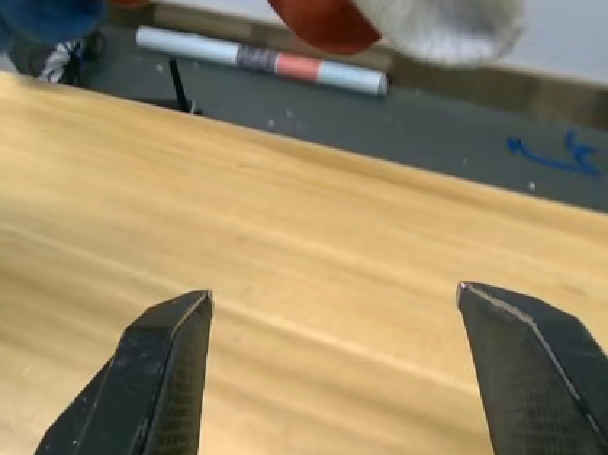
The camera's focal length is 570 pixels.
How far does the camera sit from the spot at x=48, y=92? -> The spot at x=48, y=92 has a depth from the camera of 37.3 cm.
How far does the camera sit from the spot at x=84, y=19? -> The spot at x=84, y=19 has a depth from the camera of 32.5 cm.
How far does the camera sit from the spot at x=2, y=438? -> The spot at x=2, y=438 has a depth from the camera of 25.1 cm.
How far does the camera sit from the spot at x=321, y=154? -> The spot at x=321, y=154 has a depth from the camera of 32.7 cm.
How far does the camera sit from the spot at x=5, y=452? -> The spot at x=5, y=452 has a depth from the camera of 24.7 cm.
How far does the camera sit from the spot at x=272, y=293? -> The spot at x=272, y=293 has a depth from the camera of 28.0 cm.
